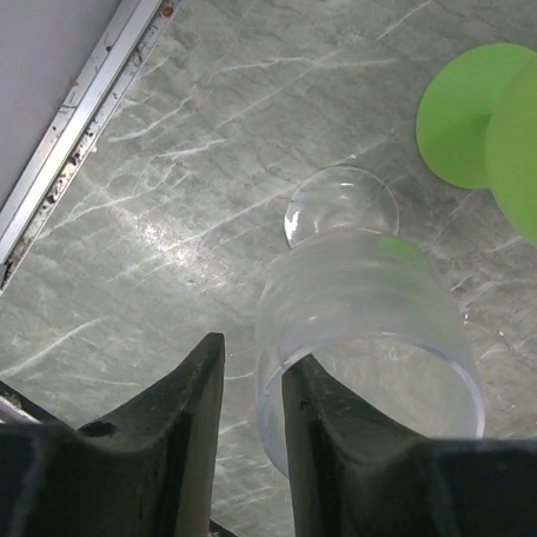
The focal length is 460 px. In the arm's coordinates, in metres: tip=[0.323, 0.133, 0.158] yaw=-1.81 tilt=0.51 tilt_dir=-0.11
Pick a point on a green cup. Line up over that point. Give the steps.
Green cup: at (531, 126)
Where the gripper would land: (280, 232)
Gap right in the picture ≈ 0.071 m
Gap up in the picture ≈ 0.066 m
Picture right, in the arm's axes = (cos(yaw), sin(yaw)) = (cos(-1.81), sin(-1.81)) = (-0.237, -0.972)
Picture up, in the arm's axes = (-sin(yaw), cos(yaw)) = (0.972, -0.237)
Move = gap right · picture right + gap up · picture up = 0.071 · (-0.237, -0.972) + 0.066 · (0.972, -0.237) = (0.047, -0.085) m
Target = tip + move = (0.323, 0.133) + (0.047, -0.085) = (0.370, 0.048) m
Distance to move = √(0.047² + (-0.085)²) = 0.097 m
Lined up already (within 0.02 m)? 0.097 ≥ 0.02, so no
